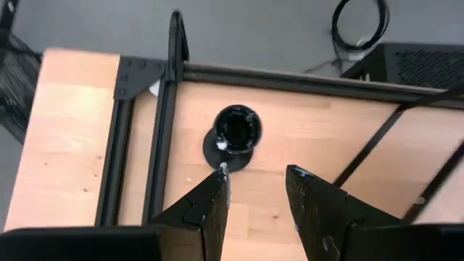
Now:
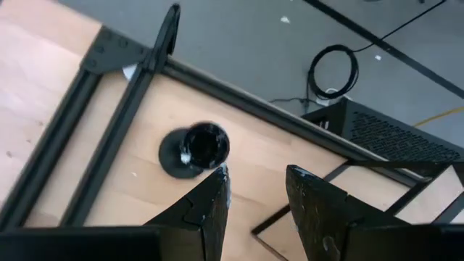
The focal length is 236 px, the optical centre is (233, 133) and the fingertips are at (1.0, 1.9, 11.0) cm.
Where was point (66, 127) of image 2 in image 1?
[119, 154]
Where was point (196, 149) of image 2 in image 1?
[232, 136]
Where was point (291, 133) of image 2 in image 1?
[329, 96]
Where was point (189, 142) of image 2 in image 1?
[223, 131]
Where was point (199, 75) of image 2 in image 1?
[219, 70]
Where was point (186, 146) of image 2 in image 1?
[221, 136]
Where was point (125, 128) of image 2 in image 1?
[167, 141]
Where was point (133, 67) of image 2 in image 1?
[157, 83]
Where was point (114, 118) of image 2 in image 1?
[156, 134]
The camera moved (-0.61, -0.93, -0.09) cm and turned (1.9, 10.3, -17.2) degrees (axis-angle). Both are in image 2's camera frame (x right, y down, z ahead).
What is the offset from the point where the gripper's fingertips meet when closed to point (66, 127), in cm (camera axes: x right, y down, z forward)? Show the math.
Same point in image 1: (119, 154)
Lens distortion: small
Without the rotation = (119, 154) rotated by (-1.9, -10.3, 17.2) degrees = (59, 119)
Shift in y = 119 - 127 = -8 px, too small to triangulate
Depth: about 26.4 cm
Right of the camera: about -19.0 cm
Down from the camera: about -0.7 cm
From the fingertips = (right, down, depth) - fingertips = (-19.0, -0.7, 26.4) - (1.0, 1.9, 11.0) = (-20.0, -2.6, 15.4) cm
Is that point where the fingertips would close? no
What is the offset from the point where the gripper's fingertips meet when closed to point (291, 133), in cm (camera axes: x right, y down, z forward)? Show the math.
Same point in image 1: (329, 96)
Lens distortion: small
Without the rotation = (329, 96) rotated by (-1.9, -10.3, 17.2) degrees = (288, 128)
Shift in y = 128 - 133 = -5 px, too small to triangulate
Depth: about 36.4 cm
Right of the camera = (x - centre x) * depth / focal length = (291 - 233) * 36.4 / 236 = 8.9 cm
Down from the camera = (y - centre y) * depth / focal length = (133 - 133) * 36.4 / 236 = 0.0 cm
From the fingertips = (right, down, depth) - fingertips = (8.9, 0.0, 36.4) - (1.0, 1.9, 11.0) = (7.9, -1.9, 25.4) cm
Is that point where the fingertips would close? no
